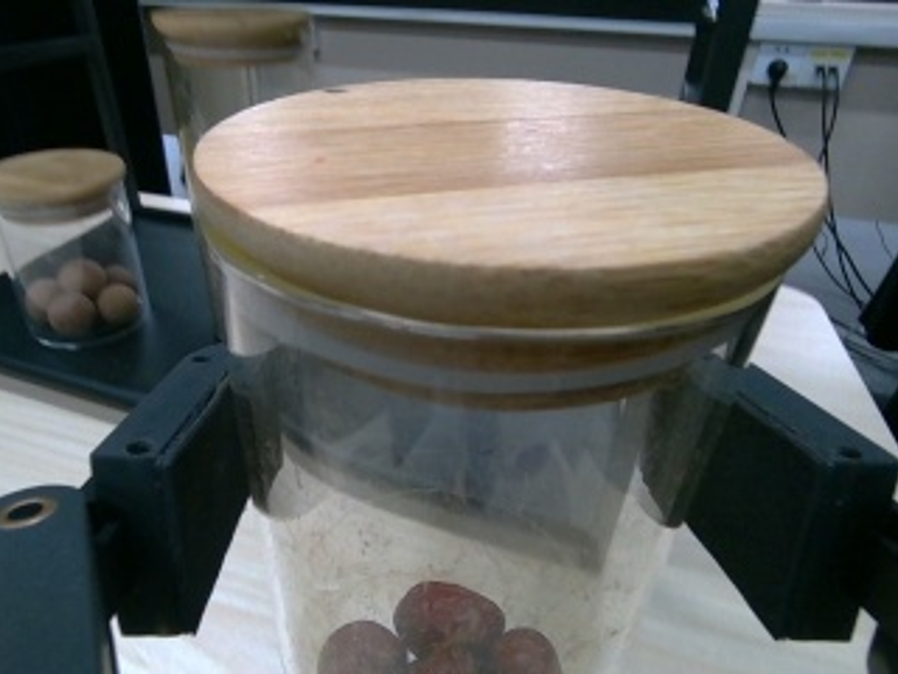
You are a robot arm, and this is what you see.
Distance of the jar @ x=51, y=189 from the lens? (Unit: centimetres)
28.2
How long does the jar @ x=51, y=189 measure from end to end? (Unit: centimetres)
10.2
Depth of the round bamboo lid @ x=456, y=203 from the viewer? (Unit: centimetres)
5.2
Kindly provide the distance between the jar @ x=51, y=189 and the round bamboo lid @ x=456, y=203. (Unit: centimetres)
29.0
